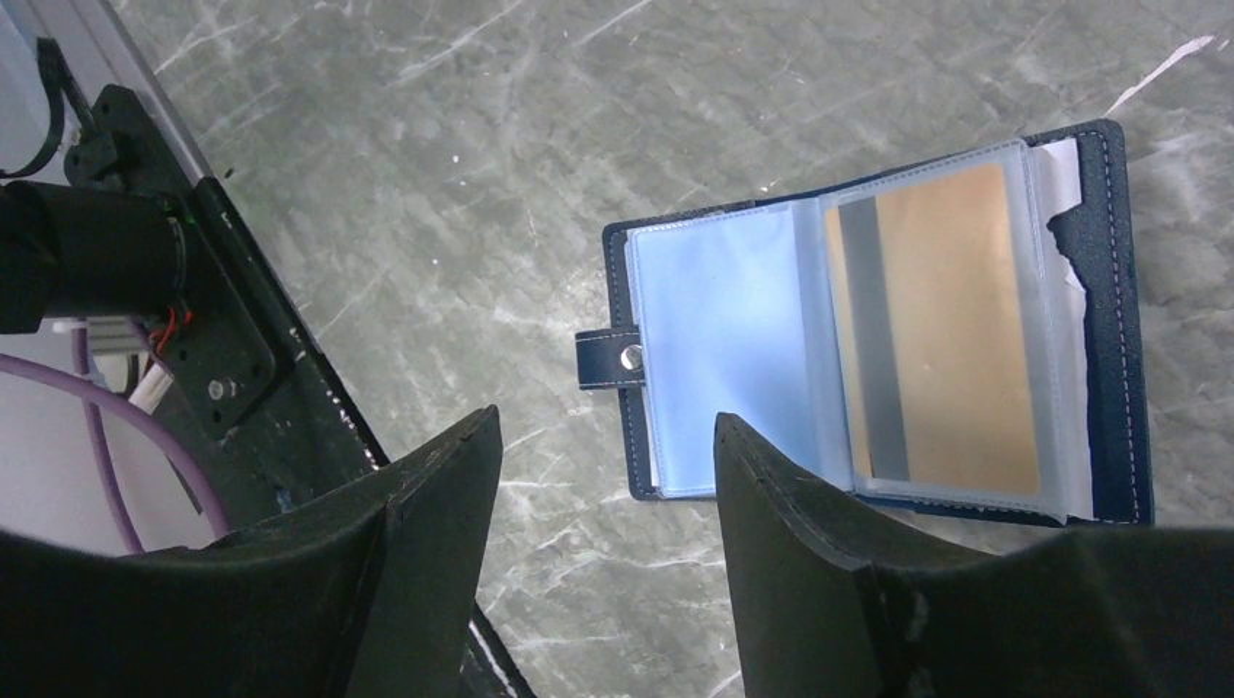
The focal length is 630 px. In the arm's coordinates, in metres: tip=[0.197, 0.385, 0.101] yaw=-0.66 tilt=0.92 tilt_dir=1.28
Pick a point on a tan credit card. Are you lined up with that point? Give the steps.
Tan credit card: at (918, 239)
Where the gripper would land if it went straight down: (705, 393)
Error right in the image ≈ 0.065 m
Error up in the image ≈ 0.048 m
Image right, in the arm's axes = (cos(yaw), sin(yaw)) = (cos(-0.66), sin(-0.66)) = (0.790, -0.613)
Image up, in the arm's axes = (-sin(yaw), cos(yaw)) = (0.613, 0.790)
Move = error right · image right + error up · image up = 0.065 · (0.790, -0.613) + 0.048 · (0.613, 0.790) = (0.081, -0.002) m
New position = tip + move = (0.197, 0.385) + (0.081, -0.002) = (0.278, 0.383) m
Distance to move = √(0.081² + (-0.002)²) = 0.081 m
Lined up (within 0.02 m)? 0.081 ≥ 0.02, so no
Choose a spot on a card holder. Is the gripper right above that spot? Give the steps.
Card holder: at (1090, 229)
Where the gripper would land if it went straight down: (705, 393)
Error right in the image ≈ 0.104 m
Error up in the image ≈ 0.047 m
Image right, in the arm's axes = (cos(yaw), sin(yaw)) = (cos(-0.66), sin(-0.66)) = (0.790, -0.613)
Image up, in the arm's axes = (-sin(yaw), cos(yaw)) = (0.613, 0.790)
Move = error right · image right + error up · image up = 0.104 · (0.790, -0.613) + 0.047 · (0.613, 0.790) = (0.111, -0.027) m
New position = tip + move = (0.197, 0.385) + (0.111, -0.027) = (0.308, 0.358) m
Distance to move = √(0.111² + (-0.027)²) = 0.114 m
Lined up (within 0.02 m)? 0.114 ≥ 0.02, so no
